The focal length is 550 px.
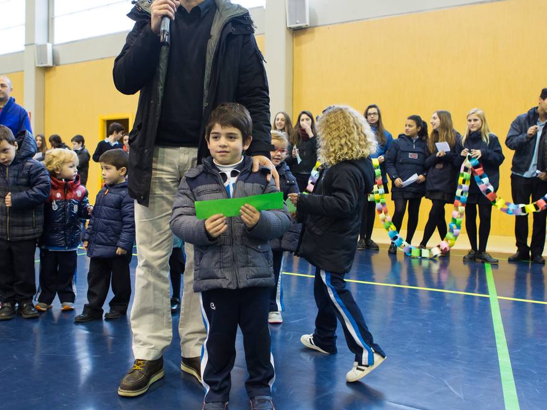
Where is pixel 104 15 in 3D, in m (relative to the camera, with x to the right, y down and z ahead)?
(-4.03, -4.53, 12.64)

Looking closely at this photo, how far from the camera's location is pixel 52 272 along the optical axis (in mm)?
3861

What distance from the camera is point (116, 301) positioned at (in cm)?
373

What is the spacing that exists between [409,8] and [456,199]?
3.98 meters

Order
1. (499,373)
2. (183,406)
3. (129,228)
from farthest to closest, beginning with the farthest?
1. (129,228)
2. (499,373)
3. (183,406)

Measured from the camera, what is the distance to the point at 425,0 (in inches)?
342

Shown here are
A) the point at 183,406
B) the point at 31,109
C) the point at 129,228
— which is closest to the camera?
the point at 183,406

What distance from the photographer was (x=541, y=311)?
13.1 feet

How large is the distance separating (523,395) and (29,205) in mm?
2994

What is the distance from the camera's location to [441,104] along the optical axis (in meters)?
8.68

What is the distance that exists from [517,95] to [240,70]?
6.76 meters

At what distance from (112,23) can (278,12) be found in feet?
16.2

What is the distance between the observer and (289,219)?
7.80 feet

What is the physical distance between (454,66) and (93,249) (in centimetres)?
673

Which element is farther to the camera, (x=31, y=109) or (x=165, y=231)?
(x=31, y=109)

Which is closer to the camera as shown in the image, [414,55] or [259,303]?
[259,303]

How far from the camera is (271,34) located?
385 inches

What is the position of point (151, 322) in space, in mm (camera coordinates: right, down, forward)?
(-564, 541, 2532)

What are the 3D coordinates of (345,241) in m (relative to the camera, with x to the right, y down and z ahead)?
(0.35, 0.18, 2.78)

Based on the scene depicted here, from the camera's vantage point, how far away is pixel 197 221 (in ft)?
7.23

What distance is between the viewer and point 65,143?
44.9ft

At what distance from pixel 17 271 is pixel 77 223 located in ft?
1.67

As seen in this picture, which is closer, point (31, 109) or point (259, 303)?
point (259, 303)
